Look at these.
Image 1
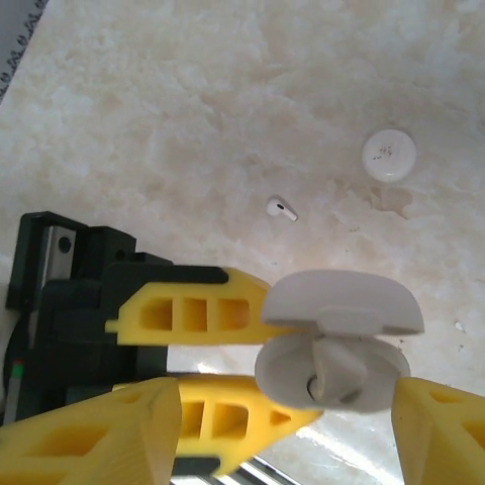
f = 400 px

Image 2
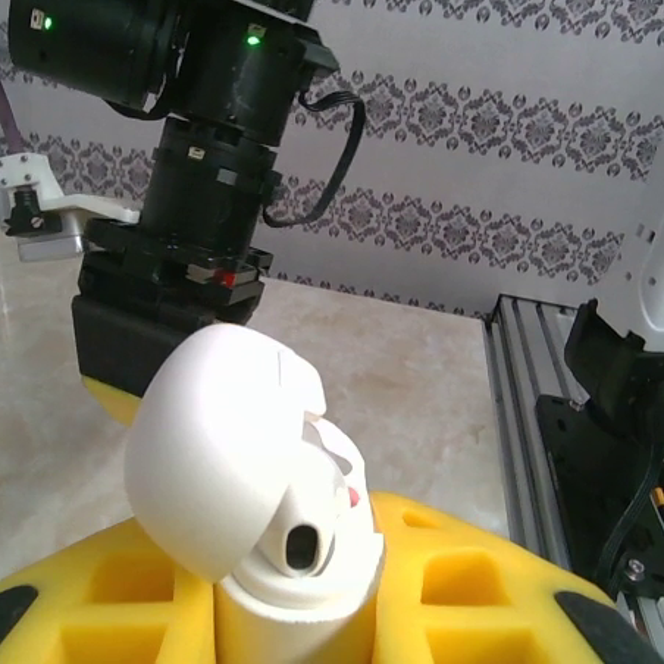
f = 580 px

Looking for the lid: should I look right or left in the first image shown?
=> Right
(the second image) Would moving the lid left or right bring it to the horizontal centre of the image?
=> Right
